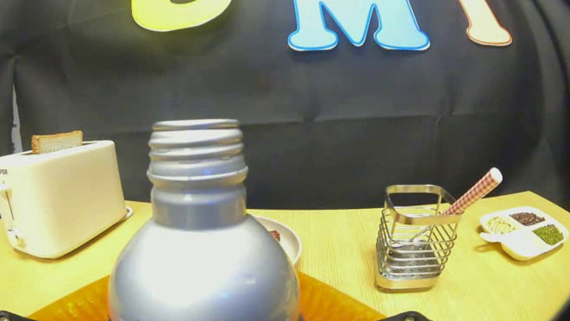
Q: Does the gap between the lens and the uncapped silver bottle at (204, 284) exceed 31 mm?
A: yep
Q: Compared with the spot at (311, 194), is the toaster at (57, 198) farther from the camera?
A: nope
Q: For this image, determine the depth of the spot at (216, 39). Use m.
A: around 0.564 m
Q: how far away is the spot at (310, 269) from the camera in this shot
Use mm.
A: around 271 mm
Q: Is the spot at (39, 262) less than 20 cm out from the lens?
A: nope
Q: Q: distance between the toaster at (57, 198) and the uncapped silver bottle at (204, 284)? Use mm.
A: around 334 mm
